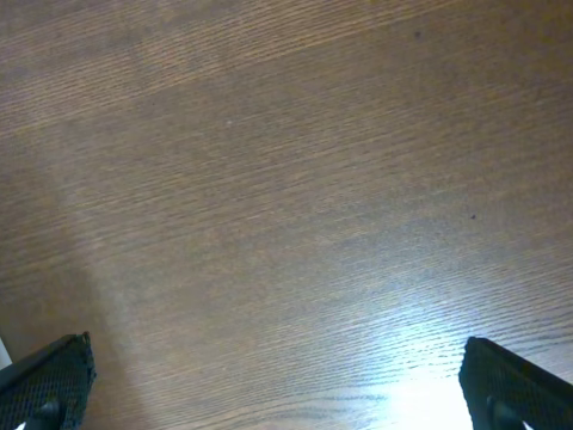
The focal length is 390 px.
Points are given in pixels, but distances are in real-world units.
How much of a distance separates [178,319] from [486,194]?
0.252 m

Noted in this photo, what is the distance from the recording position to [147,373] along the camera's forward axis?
0.965ft

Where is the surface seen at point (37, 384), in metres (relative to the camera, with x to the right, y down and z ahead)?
(-0.048, 0.033, 0.073)

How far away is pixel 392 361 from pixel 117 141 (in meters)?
0.266

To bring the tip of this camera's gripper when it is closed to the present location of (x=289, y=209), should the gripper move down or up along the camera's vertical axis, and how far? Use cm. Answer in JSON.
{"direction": "up", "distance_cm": 3.8}

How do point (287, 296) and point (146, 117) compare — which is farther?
point (287, 296)

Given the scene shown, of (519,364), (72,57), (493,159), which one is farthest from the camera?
(493,159)

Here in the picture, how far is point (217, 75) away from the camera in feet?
0.902

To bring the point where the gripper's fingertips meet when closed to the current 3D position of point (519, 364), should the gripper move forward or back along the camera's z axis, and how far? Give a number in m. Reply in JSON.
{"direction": "back", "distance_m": 0.018}

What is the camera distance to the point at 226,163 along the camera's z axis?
0.924ft

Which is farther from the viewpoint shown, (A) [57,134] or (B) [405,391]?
(B) [405,391]

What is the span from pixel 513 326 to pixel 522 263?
51 millimetres

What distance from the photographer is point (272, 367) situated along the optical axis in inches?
11.82

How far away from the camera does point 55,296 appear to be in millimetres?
283

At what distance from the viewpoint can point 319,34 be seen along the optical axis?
0.277m

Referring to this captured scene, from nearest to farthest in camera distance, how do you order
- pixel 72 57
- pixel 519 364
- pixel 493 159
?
pixel 519 364, pixel 72 57, pixel 493 159

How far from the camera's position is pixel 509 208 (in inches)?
11.78

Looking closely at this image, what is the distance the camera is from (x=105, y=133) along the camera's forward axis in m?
0.273

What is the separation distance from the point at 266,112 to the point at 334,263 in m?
0.122

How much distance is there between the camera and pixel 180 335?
0.960 feet

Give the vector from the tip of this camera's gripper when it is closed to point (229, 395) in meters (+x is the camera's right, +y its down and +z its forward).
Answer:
(-0.041, 0.107, 0.206)

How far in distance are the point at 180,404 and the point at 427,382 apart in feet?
0.641

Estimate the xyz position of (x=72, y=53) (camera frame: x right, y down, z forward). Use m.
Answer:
(-0.152, -0.115, 0.267)

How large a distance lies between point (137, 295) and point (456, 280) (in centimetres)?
24.3

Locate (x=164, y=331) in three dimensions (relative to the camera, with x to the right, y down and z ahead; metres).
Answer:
(-0.093, 0.089, 0.292)

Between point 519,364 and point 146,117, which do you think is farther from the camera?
point 146,117

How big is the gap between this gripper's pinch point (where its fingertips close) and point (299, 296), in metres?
0.203
